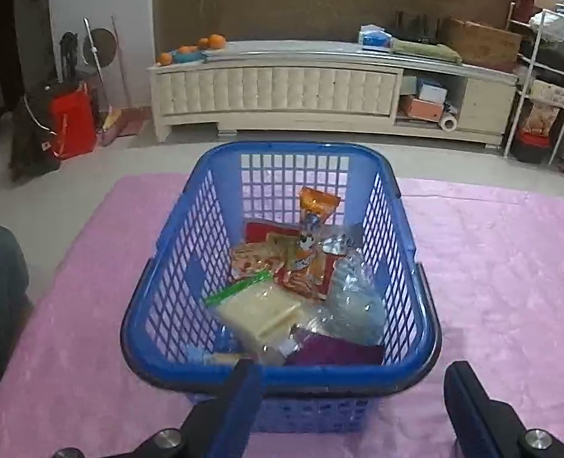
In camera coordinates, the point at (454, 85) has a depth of 1.450 meters.
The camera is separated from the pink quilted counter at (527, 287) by 0.349 meters.
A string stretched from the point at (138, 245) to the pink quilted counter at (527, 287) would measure 0.460 meters.
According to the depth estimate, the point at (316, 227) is 0.347 meters from the camera.
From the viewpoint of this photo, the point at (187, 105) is 1.534 meters away.
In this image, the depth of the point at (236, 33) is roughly 1.630 meters.
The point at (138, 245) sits 0.429 meters from the camera.
